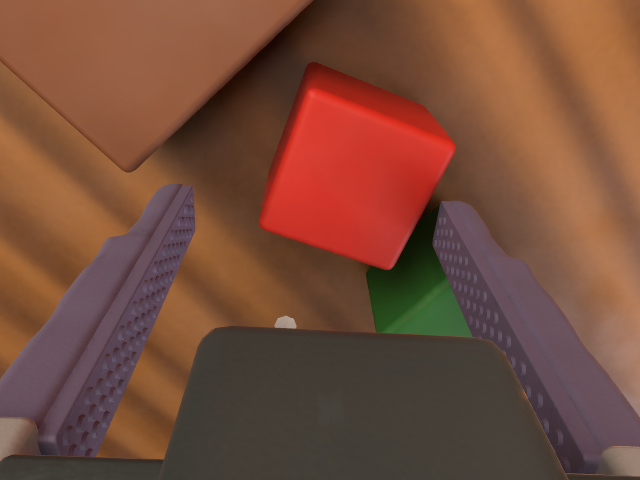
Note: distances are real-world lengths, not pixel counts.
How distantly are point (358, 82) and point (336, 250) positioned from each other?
0.063 metres

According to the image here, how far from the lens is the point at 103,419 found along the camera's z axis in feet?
0.306

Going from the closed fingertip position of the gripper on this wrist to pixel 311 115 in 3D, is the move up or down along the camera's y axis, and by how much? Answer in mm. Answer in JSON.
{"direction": "up", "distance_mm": 28}

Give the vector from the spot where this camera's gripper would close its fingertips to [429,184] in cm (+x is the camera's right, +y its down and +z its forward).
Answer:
(3.6, -0.9, -1.0)

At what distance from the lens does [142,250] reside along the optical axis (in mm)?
123

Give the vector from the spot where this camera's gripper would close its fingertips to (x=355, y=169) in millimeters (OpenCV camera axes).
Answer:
(12, -14, -13)

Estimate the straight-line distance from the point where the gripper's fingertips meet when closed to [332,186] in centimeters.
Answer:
1.4

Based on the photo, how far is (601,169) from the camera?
21.0 centimetres

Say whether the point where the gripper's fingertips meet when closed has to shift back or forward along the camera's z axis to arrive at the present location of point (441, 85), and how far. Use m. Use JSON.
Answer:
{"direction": "forward", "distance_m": 0.024}

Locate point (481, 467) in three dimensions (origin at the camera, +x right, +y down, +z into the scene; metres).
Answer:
(0.012, 0.017, 0.038)

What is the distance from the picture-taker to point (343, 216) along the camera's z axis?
0.163m

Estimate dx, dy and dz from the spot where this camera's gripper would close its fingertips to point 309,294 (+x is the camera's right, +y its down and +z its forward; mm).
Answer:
(-4, 34, 70)

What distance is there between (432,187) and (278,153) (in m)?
0.056

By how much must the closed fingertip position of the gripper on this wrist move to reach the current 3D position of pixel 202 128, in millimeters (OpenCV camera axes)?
(-46, -36, 31)

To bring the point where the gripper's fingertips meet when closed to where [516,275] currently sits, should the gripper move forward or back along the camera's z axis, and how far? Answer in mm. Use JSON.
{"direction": "back", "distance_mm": 43}

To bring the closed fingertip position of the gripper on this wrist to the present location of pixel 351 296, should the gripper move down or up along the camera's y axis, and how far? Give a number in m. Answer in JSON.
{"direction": "down", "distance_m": 0.035}

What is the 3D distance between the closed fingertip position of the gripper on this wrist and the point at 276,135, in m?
0.050

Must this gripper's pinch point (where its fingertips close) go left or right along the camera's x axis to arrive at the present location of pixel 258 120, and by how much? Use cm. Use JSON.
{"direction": "left", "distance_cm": 2.3}

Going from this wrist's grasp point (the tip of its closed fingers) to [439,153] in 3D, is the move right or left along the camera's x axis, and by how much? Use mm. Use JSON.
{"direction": "right", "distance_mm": 38}

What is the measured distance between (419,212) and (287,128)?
2.13 inches
